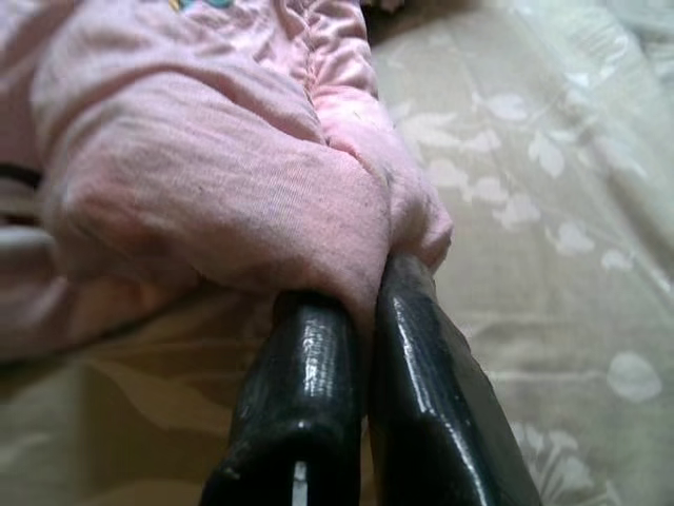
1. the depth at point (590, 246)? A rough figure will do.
22 centimeters.
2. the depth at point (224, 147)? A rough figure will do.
8 centimeters.
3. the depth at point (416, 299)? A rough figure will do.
7 centimeters.
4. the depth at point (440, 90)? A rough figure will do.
31 centimeters.
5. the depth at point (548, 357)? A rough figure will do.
18 centimeters.
